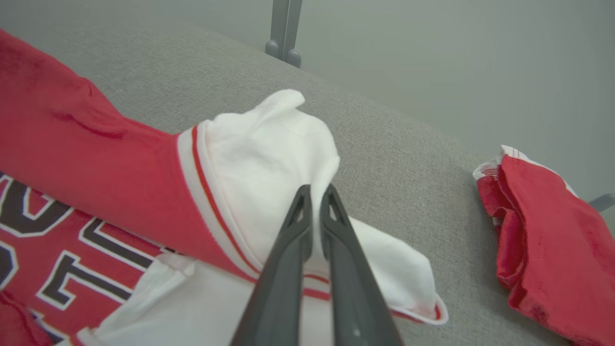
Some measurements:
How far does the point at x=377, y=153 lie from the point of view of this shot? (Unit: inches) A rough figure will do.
10 inches.
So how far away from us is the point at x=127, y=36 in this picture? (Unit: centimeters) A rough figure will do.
28 centimeters.
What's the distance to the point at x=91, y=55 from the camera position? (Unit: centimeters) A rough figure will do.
25 centimeters.
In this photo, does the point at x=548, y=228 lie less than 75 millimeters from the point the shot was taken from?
No.
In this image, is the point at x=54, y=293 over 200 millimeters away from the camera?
No.
